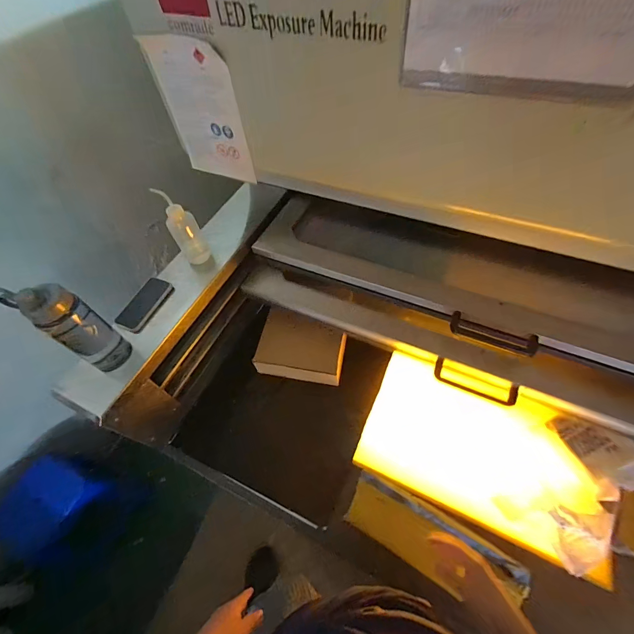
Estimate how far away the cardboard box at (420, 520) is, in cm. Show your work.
Edges: (353, 494), (523, 603)
Actual span ≈ 46.9 cm
Span in pixels = √((523 − 353)² + (603 − 494)²) = 202 px
Focal length ≈ 330 px
Distance = focal length × actual span / span in pixels = 330 × 46.9 / 202 = 76.6 cm
